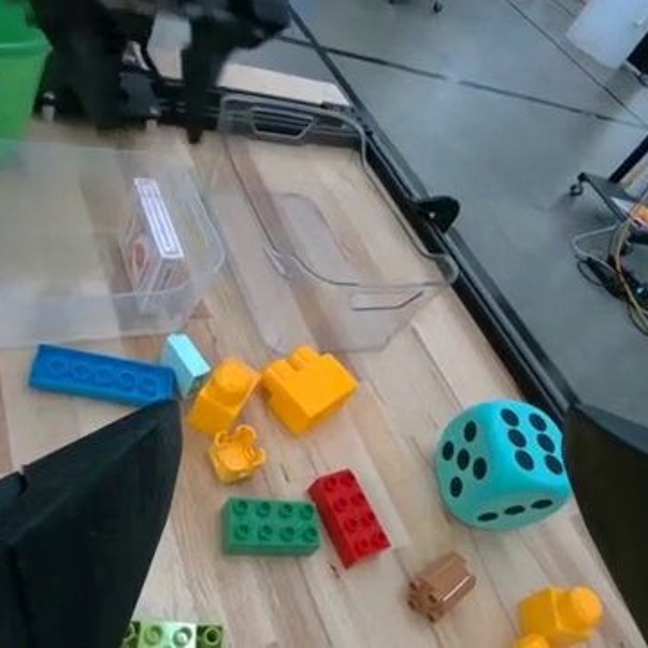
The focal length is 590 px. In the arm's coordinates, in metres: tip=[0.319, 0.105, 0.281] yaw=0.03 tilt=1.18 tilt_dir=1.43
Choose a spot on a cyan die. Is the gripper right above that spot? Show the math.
Cyan die: pixel (503, 477)
Going straight down, the gripper lands: below the image
Offset right in the image ≈ 0.233 m
Offset up in the image ≈ 0.168 m
Image right, in the arm's axes = (cos(yaw), sin(yaw)) = (cos(0.03), sin(0.03)) = (1.000, 0.030)
Image up, in the arm's axes = (-sin(yaw), cos(yaw)) = (-0.030, 1.000)
Move = offset right × image right + offset up × image up = 0.233 × (1.000, 0.030) + 0.168 × (-0.030, 1.000) = (0.228, 0.175) m
Target = tip + move = (0.319, 0.105) + (0.228, 0.175) = (0.547, 0.280) m
Length of the move = √(0.228² + 0.175²) = 0.287 m
Lined up (within 0.02 m)? 0.287 ≥ 0.02, so no
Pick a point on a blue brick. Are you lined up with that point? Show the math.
Blue brick: pixel (74, 371)
Going straight down, the gripper lands: below the image
Offset right in the image ≈ -0.086 m
Offset up in the image ≈ 0.211 m
Image right, in the arm's axes = (cos(yaw), sin(yaw)) = (cos(0.03), sin(0.03)) = (1.000, 0.030)
Image up, in the arm's axes = (-sin(yaw), cos(yaw)) = (-0.030, 1.000)
Move = offset right × image right + offset up × image up = -0.086 × (1.000, 0.030) + 0.211 × (-0.030, 1.000) = (-0.092, 0.208) m
Target = tip + move = (0.319, 0.105) + (-0.092, 0.208) = (0.227, 0.313) m
Length of the move = √((-0.092)² + 0.208²) = 0.227 m
Lined up (within 0.02 m)? 0.227 ≥ 0.02, so no
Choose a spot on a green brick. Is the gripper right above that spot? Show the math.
Green brick: pixel (270, 524)
Going straight down, the gripper lands: below the image
Offset right in the image ≈ 0.067 m
Offset up in the image ≈ 0.120 m
Image right, in the arm's axes = (cos(yaw), sin(yaw)) = (cos(0.03), sin(0.03)) = (1.000, 0.030)
Image up, in the arm's axes = (-sin(yaw), cos(yaw)) = (-0.030, 1.000)
Move = offset right × image right + offset up × image up = 0.067 × (1.000, 0.030) + 0.120 × (-0.030, 1.000) = (0.063, 0.122) m
Target = tip + move = (0.319, 0.105) + (0.063, 0.122) = (0.382, 0.227) m
Length of the move = √(0.063² + 0.122²) = 0.137 m
Lined up (within 0.02 m)? 0.137 ≥ 0.02, so no
